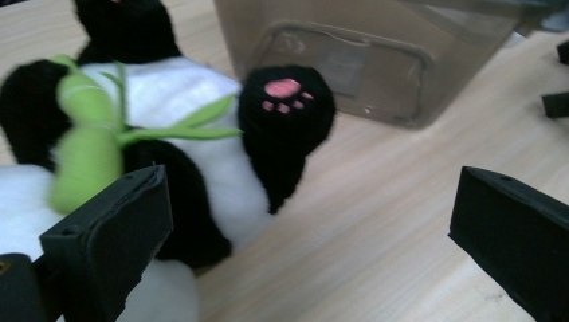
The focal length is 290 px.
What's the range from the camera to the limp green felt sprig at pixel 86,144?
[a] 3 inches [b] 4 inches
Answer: [b]
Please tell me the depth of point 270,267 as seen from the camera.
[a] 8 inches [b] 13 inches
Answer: [a]
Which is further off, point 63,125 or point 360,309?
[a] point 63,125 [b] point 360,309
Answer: [b]
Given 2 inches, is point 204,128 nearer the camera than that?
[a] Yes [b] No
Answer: [b]
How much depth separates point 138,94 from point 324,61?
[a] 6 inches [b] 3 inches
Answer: [b]
